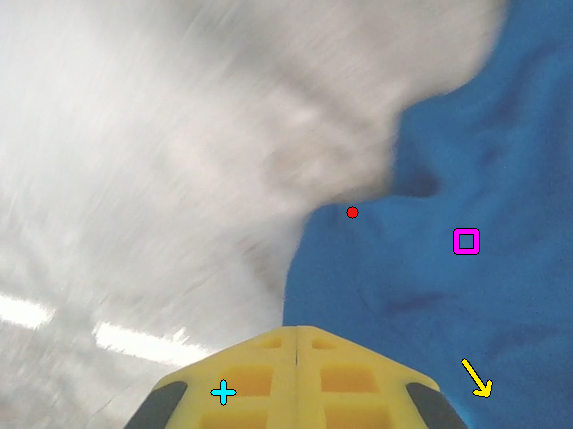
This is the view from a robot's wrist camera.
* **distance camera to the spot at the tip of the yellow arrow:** 0.26 m
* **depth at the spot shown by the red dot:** 0.25 m
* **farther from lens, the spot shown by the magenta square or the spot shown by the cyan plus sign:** the spot shown by the magenta square
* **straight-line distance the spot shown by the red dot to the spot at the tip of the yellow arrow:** 0.17 m
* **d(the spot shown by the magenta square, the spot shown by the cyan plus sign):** 0.24 m
